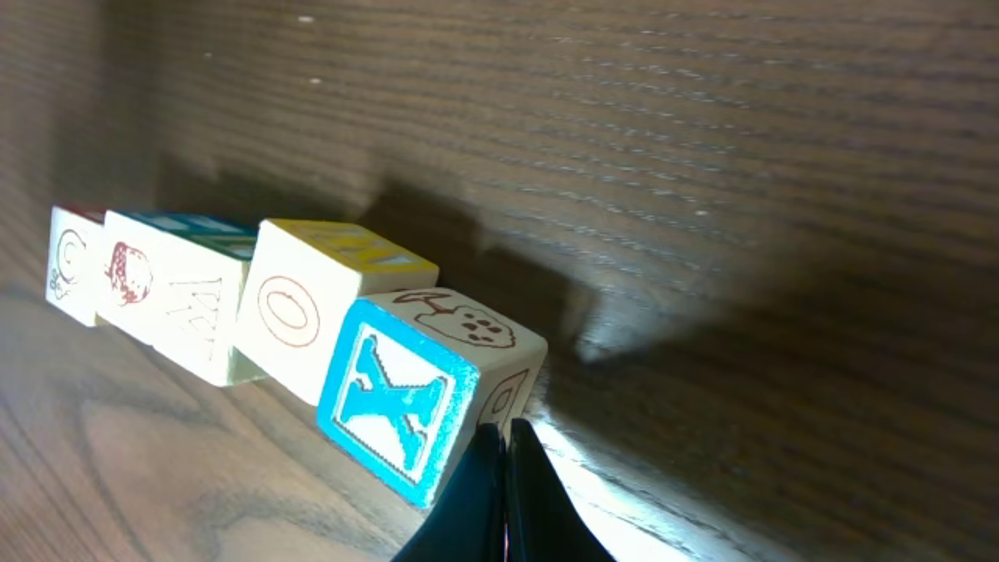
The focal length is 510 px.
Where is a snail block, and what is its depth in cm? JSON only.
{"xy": [323, 263], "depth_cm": 10.4}
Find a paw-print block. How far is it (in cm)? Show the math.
Pixel: (78, 225)
Edges: (72, 315), (77, 209)
Size in the image = sqrt((77 - 72)**2 + (315 - 209)**2) = 106 px
True size ~ 3.2 cm
Depth = focal length * true size / size in the image = 510 * 3.2 / 106 = 15.4 cm
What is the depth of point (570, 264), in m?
0.105
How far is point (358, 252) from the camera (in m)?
0.111
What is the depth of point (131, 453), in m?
0.191
